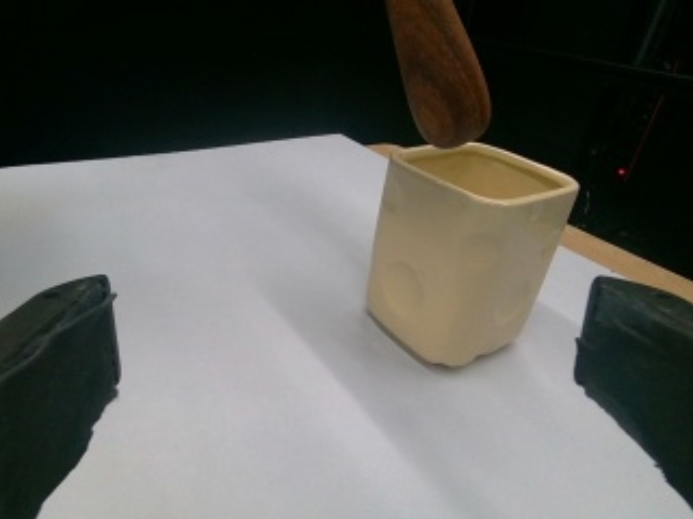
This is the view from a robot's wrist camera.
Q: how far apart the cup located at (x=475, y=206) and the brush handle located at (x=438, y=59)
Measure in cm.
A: 6.9 cm
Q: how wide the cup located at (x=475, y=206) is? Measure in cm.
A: 9.7 cm
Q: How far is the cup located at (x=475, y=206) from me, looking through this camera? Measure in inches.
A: 8.7 in
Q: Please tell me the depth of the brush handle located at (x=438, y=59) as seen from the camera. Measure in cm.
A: 18.7 cm
